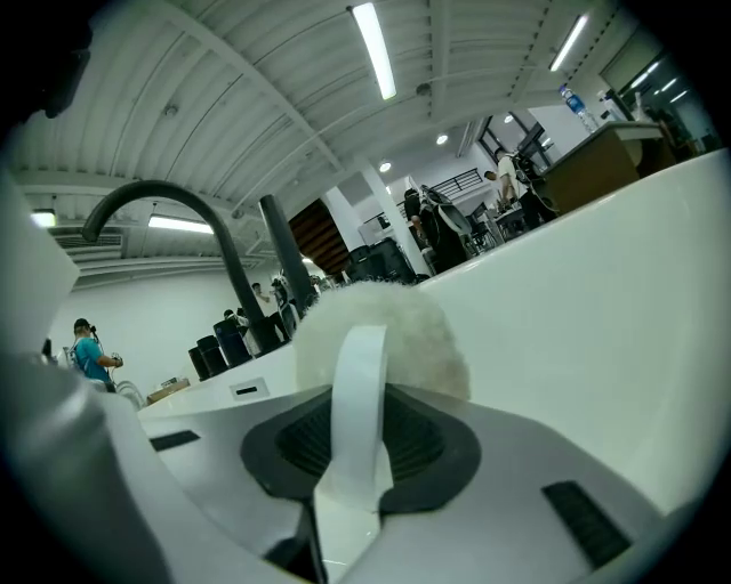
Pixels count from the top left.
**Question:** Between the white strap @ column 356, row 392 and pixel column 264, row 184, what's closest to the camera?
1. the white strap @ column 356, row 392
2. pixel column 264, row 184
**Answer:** 1. the white strap @ column 356, row 392

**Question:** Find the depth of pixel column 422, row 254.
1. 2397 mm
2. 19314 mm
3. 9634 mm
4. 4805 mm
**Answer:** 1. 2397 mm

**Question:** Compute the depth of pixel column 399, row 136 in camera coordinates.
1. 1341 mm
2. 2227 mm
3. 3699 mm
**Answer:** 2. 2227 mm

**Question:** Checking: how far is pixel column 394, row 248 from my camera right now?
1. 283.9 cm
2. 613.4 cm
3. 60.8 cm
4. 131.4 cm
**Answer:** 1. 283.9 cm

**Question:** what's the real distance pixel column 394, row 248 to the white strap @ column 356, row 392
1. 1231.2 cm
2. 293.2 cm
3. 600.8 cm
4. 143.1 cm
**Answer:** 2. 293.2 cm

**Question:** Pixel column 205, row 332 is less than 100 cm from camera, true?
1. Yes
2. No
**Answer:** 2. No

